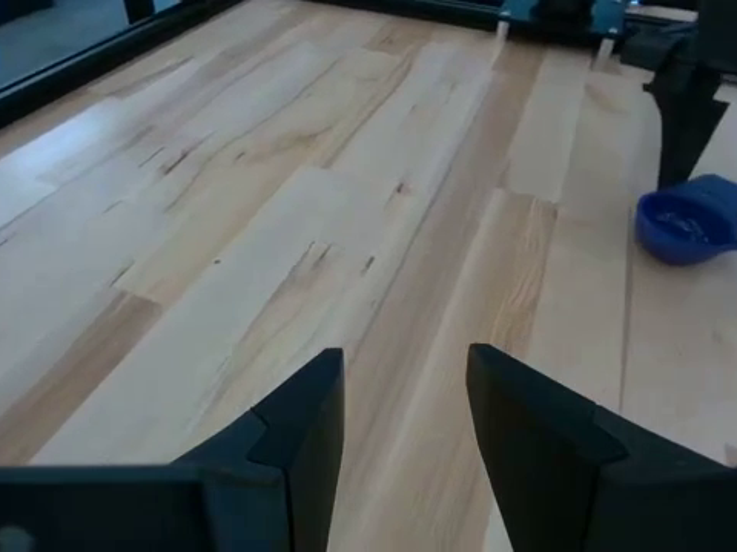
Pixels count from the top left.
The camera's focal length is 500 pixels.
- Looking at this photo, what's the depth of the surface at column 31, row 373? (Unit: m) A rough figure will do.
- 0.22 m or so.
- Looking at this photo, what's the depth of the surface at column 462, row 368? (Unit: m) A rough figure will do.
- 0.24 m or so.
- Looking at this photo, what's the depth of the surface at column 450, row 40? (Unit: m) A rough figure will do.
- 0.54 m or so.
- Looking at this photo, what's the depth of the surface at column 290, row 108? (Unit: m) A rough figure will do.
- 0.42 m or so.
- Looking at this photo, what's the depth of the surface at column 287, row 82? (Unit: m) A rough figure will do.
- 0.45 m or so.
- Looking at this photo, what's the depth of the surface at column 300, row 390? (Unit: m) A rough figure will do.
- 0.08 m or so.
